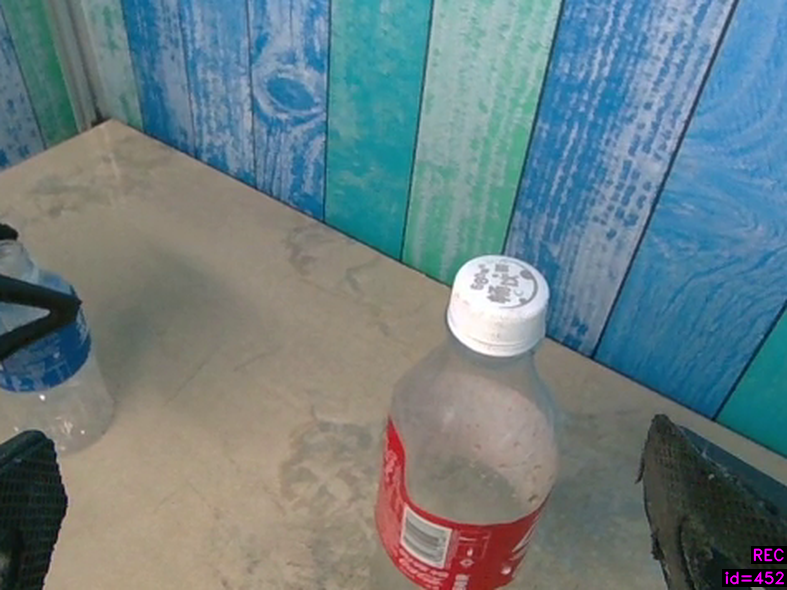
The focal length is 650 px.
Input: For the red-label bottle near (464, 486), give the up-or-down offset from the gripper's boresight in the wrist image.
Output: 11.3 cm down
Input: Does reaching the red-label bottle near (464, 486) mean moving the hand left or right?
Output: right
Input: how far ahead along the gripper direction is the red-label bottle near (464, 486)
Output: 9.7 cm
